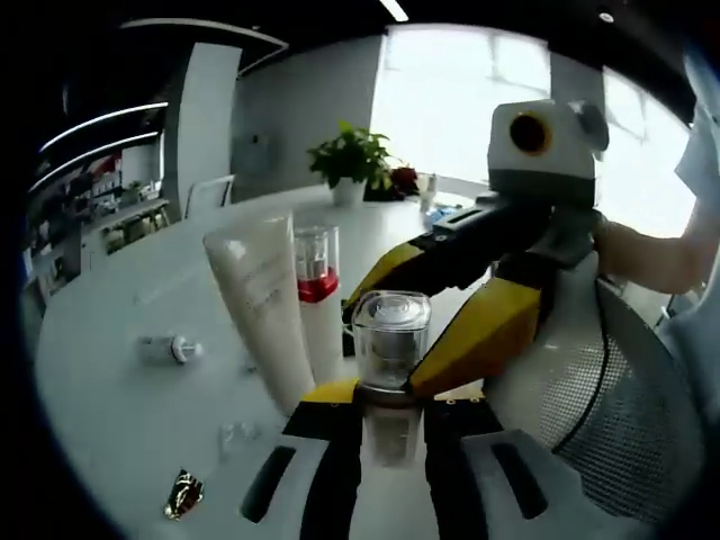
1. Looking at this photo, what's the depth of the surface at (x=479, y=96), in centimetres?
162.0 cm
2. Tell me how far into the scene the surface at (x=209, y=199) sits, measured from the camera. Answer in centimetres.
96.1 cm
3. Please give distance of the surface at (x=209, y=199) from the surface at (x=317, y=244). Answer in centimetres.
124.8 cm
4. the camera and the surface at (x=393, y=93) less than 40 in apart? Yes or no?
no
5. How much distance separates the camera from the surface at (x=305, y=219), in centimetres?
75.9 cm
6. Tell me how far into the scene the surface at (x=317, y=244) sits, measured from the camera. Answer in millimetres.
159 mm
